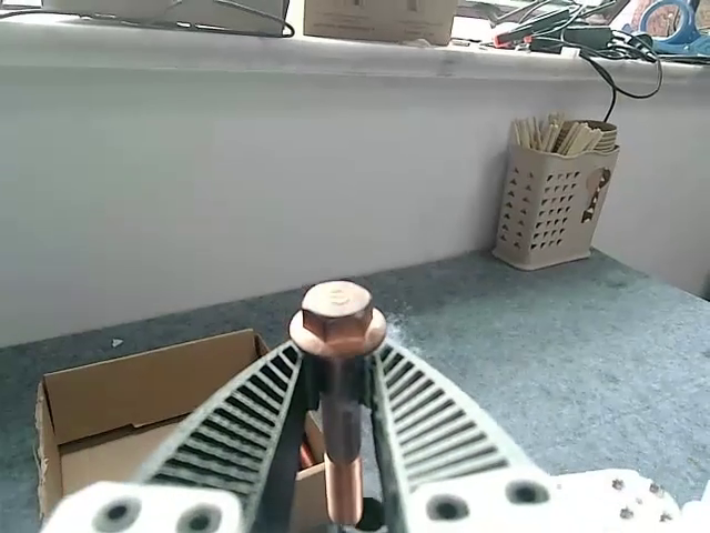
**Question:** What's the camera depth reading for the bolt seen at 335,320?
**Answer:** Approximately 11.4 centimetres.

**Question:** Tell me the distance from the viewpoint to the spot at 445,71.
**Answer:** Roughly 53.9 centimetres from the viewpoint.

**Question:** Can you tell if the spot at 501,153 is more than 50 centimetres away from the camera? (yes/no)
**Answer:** Yes

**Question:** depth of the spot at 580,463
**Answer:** Close to 37.4 centimetres.

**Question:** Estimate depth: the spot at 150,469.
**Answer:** It's roughly 8.3 centimetres from the lens.

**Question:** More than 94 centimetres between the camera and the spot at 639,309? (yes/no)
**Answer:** No

